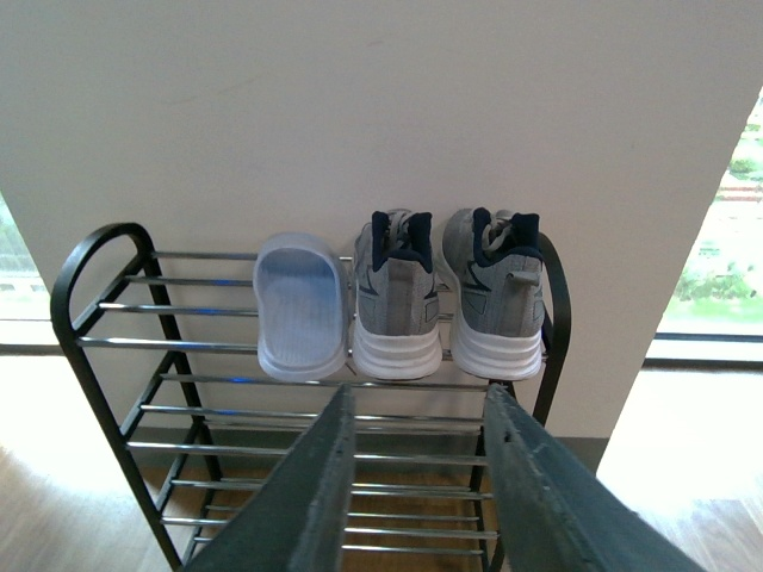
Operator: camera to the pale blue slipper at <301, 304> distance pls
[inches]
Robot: It's roughly 18.8 inches from the lens.
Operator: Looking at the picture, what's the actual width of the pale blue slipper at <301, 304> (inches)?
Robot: I'd say 3.4 inches.
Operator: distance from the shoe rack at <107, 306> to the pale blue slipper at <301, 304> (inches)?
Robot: Approximately 8.3 inches.
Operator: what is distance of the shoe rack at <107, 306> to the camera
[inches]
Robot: 19.8 inches.
